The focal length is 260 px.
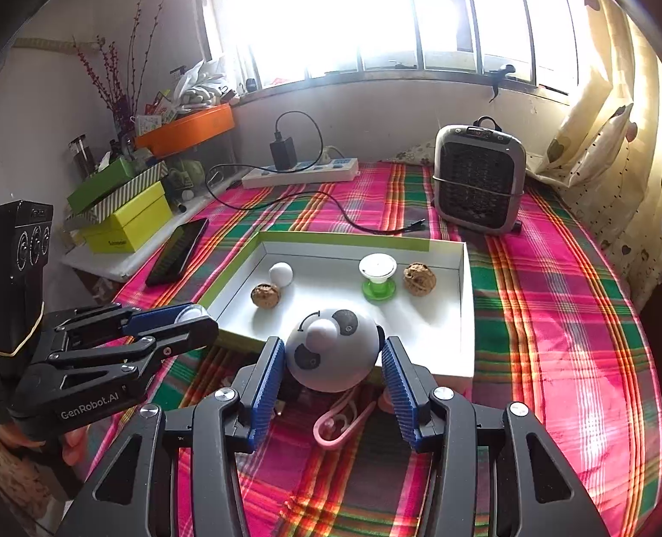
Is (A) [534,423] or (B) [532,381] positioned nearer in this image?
(A) [534,423]

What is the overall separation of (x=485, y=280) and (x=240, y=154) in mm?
716

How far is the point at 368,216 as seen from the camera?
1.224 feet

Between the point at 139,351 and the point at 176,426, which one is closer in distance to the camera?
the point at 176,426

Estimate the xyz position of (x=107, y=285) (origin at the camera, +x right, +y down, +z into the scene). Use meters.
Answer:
(-0.483, 0.033, 0.418)

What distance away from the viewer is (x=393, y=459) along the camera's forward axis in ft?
0.448

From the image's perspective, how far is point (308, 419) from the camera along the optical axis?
169mm

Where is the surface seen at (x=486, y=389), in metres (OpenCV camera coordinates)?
(0.119, 0.091, 0.159)

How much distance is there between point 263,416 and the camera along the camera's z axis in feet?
0.249

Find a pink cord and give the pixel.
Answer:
[341,422]

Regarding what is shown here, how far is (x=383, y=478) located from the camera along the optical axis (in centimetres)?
12.7

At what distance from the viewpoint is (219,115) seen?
1.787ft

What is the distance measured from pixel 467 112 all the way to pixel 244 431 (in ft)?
2.119

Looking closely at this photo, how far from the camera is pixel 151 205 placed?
0.470m

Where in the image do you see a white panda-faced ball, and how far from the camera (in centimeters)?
(331, 350), 10.5 centimeters

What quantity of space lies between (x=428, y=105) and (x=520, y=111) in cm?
22.3

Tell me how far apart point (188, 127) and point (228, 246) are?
358mm

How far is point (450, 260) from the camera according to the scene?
0.830 ft
